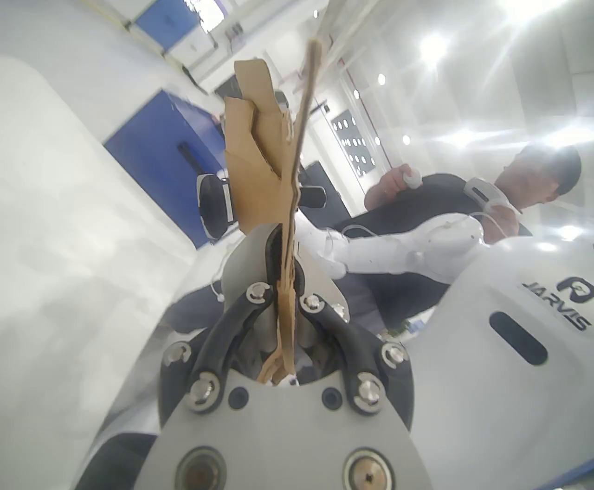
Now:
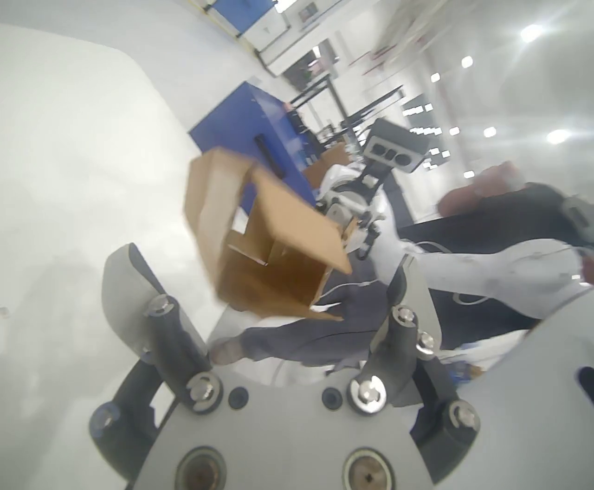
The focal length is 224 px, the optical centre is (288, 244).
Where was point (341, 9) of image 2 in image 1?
[266, 30]
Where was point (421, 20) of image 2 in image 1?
[339, 42]
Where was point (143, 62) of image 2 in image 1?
[57, 78]
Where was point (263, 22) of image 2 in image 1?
[189, 40]
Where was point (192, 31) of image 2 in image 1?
[113, 47]
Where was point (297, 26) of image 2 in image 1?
[225, 45]
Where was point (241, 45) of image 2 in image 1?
[168, 62]
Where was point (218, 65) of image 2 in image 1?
[144, 81]
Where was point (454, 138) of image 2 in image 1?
[376, 147]
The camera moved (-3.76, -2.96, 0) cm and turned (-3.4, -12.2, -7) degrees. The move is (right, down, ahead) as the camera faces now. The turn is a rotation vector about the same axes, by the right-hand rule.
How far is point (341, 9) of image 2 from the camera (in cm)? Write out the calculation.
Same point in image 1: (266, 30)
Lens distortion: too large to triangulate
Depth by eye: about 431.3 cm
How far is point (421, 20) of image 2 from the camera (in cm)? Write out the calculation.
Same point in image 1: (339, 42)
Lens distortion: too large to triangulate
Depth by eye: about 454.4 cm
